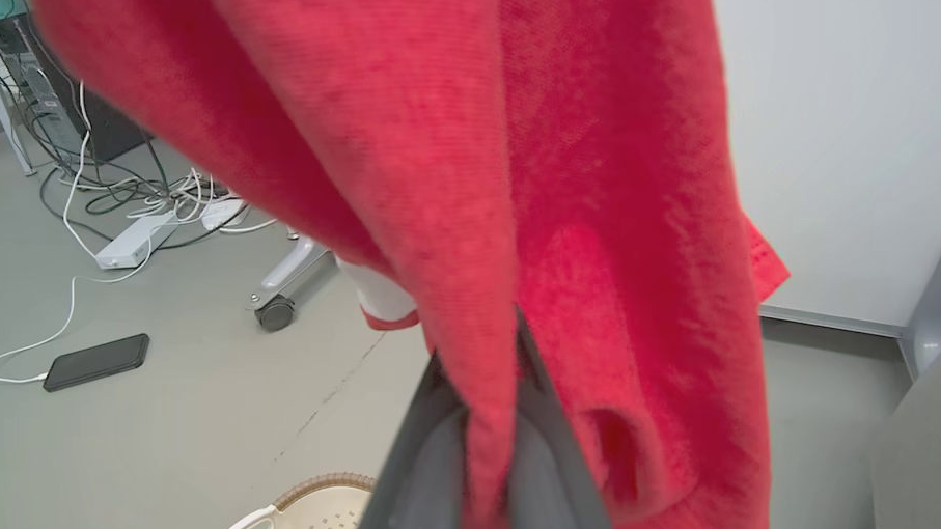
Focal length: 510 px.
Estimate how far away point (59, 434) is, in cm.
73.7
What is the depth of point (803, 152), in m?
0.556
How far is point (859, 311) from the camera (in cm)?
64.5
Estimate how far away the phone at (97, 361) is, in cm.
83.1
